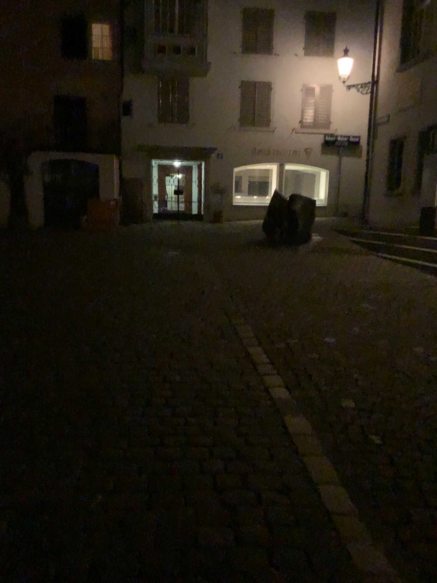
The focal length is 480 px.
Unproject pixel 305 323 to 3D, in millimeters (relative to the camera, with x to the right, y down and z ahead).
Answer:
(843, 369, 4648)

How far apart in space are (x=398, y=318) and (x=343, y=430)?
233 cm

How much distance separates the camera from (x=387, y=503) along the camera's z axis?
2.13 metres

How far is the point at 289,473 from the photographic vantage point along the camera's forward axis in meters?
2.33

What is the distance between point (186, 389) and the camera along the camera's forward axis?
10.5 ft

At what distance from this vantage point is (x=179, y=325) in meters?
4.58

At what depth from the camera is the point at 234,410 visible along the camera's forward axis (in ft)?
9.65

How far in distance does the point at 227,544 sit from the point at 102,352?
2203 mm

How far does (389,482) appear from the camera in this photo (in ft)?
7.47

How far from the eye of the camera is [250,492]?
2178 millimetres

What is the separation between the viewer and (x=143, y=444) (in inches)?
98.7

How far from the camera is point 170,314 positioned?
4.94 meters

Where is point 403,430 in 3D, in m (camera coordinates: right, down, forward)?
(1.06, 0.83, 2.75)

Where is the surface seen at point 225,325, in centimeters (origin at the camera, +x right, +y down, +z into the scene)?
(7, 39, 461)
